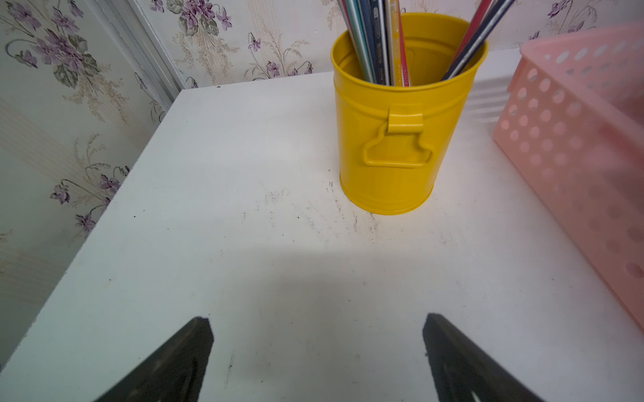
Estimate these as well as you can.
gripper axis vs the yellow pencil cup @ [393, 138]: inside 3.7 centimeters? Write 1 for yes and 0 for no.
0

how far till the fingertips are even with the yellow pencil cup @ [393, 138]
(in cm) Answer in a sentence.
The remaining forward travel before the fingers are even with the yellow pencil cup @ [393, 138] is 7.1 centimeters.

